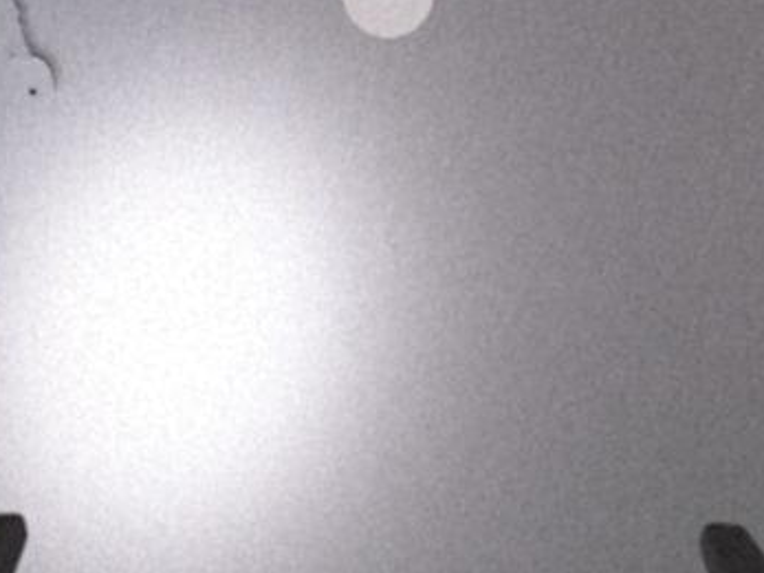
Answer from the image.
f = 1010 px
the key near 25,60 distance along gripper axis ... 352 mm.
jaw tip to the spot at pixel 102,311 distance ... 442 mm.
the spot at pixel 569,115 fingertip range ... 380 mm.
